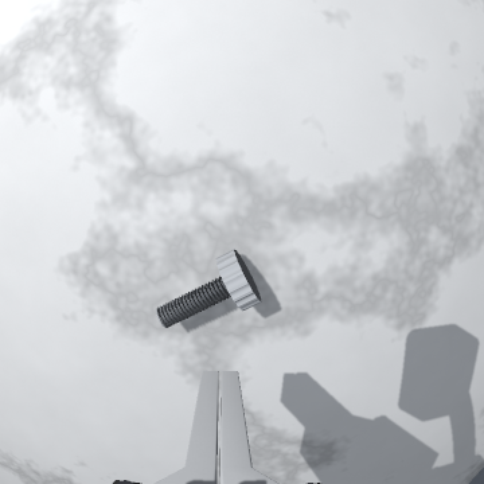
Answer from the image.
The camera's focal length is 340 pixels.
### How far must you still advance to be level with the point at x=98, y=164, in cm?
Approx. 7.0cm

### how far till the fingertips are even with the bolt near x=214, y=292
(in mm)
Approx. 50mm

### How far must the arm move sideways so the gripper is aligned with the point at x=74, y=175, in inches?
3.1in left

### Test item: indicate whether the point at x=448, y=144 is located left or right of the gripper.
Right

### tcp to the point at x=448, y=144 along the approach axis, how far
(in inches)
Approx. 2.6in

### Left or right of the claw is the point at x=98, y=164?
Left

